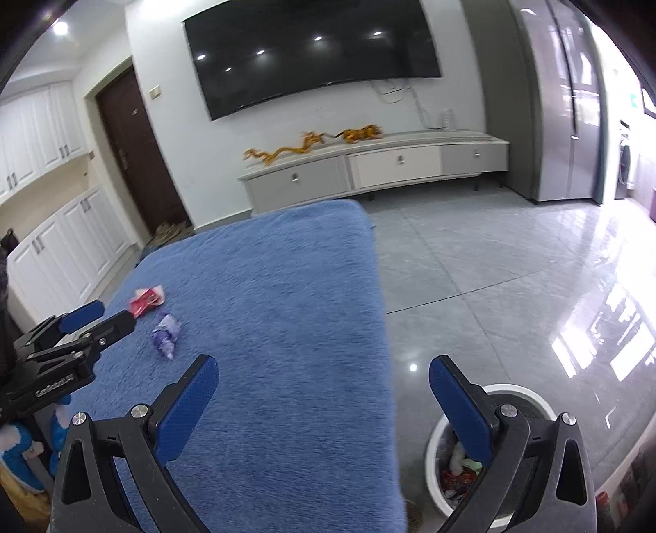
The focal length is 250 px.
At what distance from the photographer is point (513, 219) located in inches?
43.76

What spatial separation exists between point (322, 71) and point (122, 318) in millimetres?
1633

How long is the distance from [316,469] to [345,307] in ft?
0.532

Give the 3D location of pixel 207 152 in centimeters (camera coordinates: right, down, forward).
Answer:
(-79.6, -91.2, 142.3)

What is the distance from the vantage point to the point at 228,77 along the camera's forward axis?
1063mm

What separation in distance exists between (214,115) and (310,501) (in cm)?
176.8

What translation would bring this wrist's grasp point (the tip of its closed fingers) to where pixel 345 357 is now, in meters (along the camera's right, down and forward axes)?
(0.018, 0.028, 0.088)

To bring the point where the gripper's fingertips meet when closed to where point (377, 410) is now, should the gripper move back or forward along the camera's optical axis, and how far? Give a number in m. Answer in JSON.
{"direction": "forward", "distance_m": 0.045}

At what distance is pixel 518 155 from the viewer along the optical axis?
3.787ft

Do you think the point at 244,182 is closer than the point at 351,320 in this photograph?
No

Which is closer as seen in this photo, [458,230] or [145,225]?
[458,230]

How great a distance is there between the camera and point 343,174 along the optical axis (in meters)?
1.368

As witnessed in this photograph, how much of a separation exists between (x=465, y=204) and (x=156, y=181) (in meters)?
2.677

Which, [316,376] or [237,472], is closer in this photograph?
[237,472]

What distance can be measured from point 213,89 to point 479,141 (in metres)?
1.732

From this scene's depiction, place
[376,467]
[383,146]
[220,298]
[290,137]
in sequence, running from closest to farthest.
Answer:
[376,467] → [220,298] → [383,146] → [290,137]

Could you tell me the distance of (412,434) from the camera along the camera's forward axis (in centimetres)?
52.2

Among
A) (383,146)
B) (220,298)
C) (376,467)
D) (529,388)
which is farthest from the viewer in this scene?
(383,146)

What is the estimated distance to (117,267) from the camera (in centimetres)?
191.4

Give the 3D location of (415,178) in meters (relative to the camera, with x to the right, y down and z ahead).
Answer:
(0.571, -0.662, 1.399)

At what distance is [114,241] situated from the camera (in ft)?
6.240

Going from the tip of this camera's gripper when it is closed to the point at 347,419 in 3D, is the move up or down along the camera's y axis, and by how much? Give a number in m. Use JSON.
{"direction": "down", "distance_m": 0.066}

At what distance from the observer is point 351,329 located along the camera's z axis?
0.239 metres

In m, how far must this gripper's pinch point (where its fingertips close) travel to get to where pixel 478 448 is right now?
0.089

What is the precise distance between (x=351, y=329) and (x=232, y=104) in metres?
1.610

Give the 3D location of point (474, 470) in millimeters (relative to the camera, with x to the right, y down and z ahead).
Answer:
(299, 365, 328)

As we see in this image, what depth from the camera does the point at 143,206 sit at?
2.098m
